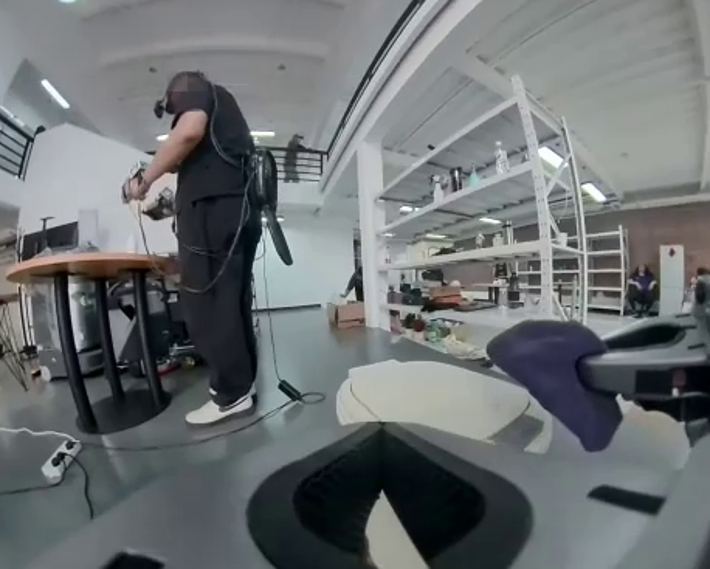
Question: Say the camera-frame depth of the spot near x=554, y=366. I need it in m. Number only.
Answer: 0.15

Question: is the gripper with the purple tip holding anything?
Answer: no, it doesn't look like it's holding anything.

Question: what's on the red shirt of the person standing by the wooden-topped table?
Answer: their shirt is black, not red

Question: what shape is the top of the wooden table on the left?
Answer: round

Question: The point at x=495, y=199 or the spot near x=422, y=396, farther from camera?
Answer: point at x=495, y=199

